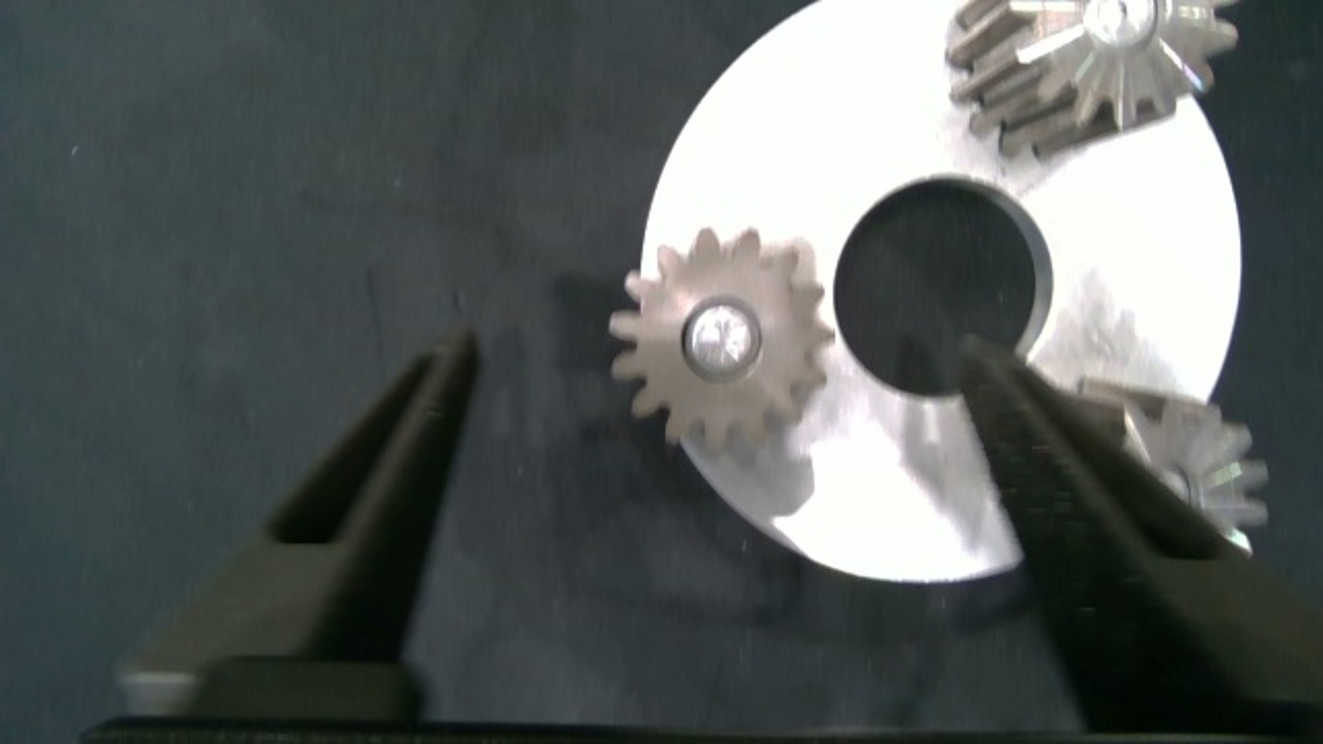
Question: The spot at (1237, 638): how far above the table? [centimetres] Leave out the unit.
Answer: 9.6

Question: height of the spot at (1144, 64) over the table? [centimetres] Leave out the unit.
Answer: 3.7

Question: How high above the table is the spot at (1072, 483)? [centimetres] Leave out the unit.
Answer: 7.3

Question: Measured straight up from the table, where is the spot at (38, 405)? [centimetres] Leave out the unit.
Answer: 0.0

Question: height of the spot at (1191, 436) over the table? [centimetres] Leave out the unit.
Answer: 3.2

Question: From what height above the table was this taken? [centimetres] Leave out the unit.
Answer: 15.9

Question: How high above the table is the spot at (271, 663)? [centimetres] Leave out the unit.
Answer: 9.9

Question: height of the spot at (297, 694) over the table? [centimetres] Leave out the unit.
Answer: 10.2

